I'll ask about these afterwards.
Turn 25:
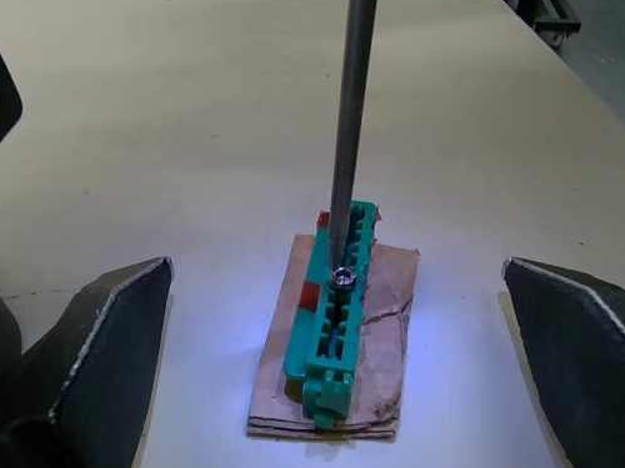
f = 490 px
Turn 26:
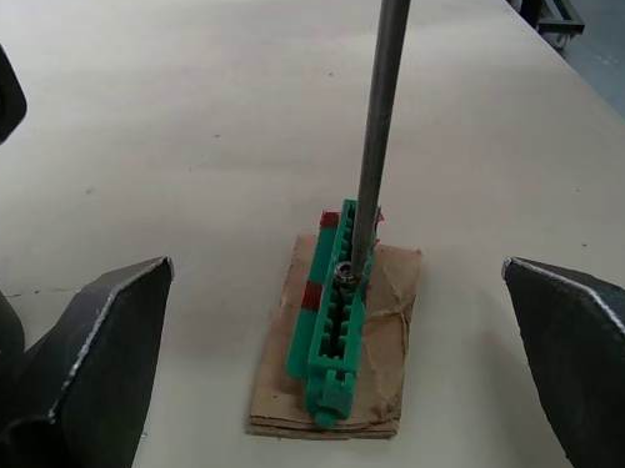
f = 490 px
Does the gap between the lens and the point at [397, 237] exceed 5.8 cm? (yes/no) Yes.
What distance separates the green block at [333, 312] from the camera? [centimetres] About 9.1 cm.
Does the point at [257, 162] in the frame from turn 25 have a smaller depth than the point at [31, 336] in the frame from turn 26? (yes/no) No.
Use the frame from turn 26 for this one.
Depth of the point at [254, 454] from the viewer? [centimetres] About 8.3 cm.
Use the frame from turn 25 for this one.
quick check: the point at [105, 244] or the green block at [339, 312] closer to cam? The green block at [339, 312].
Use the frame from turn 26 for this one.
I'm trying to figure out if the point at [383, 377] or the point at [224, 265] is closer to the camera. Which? The point at [383, 377].
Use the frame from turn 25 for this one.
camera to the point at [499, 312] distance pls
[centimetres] About 10.3 cm.
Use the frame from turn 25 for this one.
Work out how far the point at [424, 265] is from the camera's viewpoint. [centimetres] About 11.3 cm.
